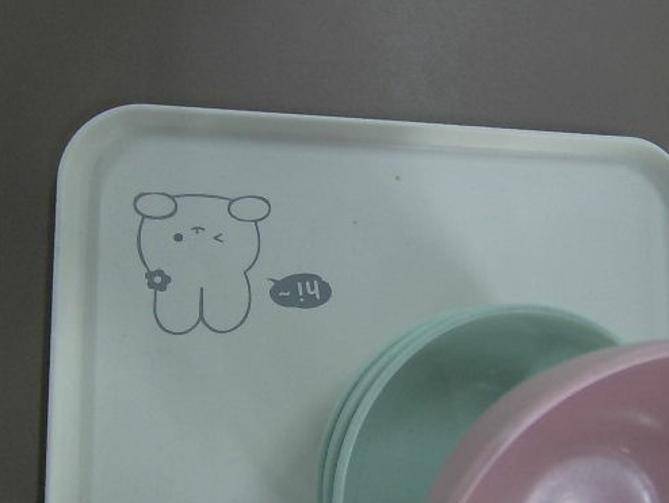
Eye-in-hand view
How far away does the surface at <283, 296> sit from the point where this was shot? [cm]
28.9cm.

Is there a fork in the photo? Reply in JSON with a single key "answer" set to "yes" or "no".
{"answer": "no"}

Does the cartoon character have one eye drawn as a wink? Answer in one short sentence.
Yes, one of its eyes is drawn as a wink.

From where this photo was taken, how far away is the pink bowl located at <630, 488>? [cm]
20.1cm.

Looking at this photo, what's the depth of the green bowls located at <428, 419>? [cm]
27.2cm.

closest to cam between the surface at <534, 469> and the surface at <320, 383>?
The surface at <534, 469>.

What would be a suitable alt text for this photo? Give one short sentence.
Green and pink bowls sit on a white tray printed with a cartoon animal that appears upside down.

